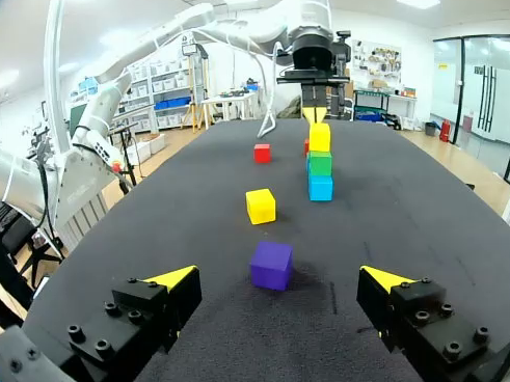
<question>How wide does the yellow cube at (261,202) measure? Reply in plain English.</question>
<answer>That'd be about 1.2in.</answer>
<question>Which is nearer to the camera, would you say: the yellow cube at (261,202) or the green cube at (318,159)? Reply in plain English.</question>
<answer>Pretty sure it's the yellow cube.</answer>
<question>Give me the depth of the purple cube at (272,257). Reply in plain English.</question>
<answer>I'd say 6.9in.</answer>
